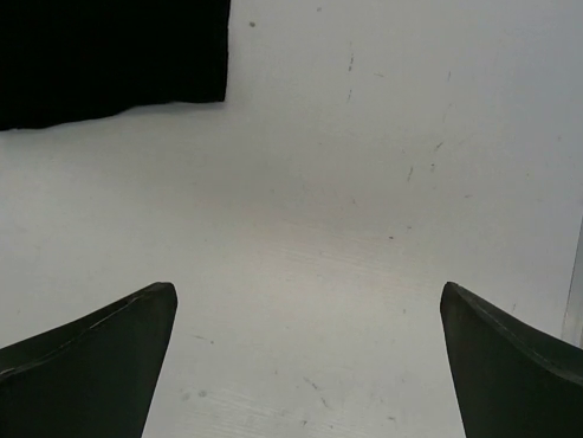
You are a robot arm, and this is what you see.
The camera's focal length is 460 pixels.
Q: Quick one: depth of the t-shirt at <89, 36>? Answer in cm. No need to be exact. Write numbers in words.
A: Forty-eight centimetres.
Q: depth of pixel <265, 81>
Answer in cm. No need to be exact. Write numbers in words.
A: Forty-nine centimetres.
Q: Please tell me the depth of pixel <129, 26> as seen from the camera. Answer in cm. No need to be exact. Write numbers in words.
A: Forty-eight centimetres.
Q: Report the depth value at pixel <33, 258>. Answer in cm. No need to be exact. Write numbers in words.
A: Forty-six centimetres.
Q: What is the depth value of pixel <50, 172>? Answer in cm. No need to be exact. Write numbers in words.
A: Forty-eight centimetres.
